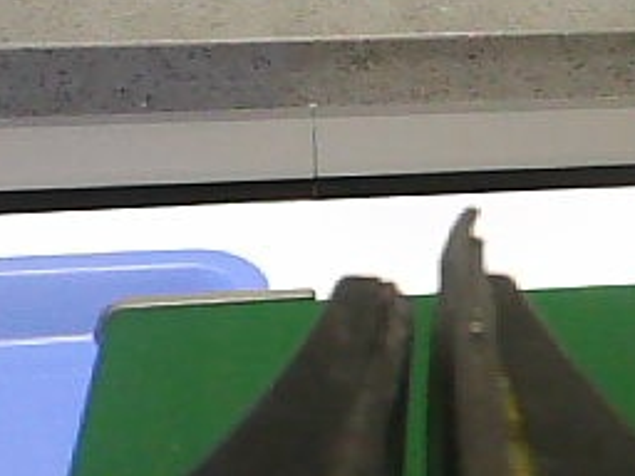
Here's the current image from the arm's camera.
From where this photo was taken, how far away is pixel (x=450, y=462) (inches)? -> Around 3.8 inches.
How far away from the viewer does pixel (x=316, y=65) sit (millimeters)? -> Around 605 millimeters.
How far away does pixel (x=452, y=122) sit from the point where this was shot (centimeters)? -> Around 62.7 centimeters.
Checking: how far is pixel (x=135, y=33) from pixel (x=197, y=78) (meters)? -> Around 0.038 meters.
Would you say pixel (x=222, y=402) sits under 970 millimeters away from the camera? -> Yes.
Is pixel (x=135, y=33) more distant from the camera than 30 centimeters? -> Yes.
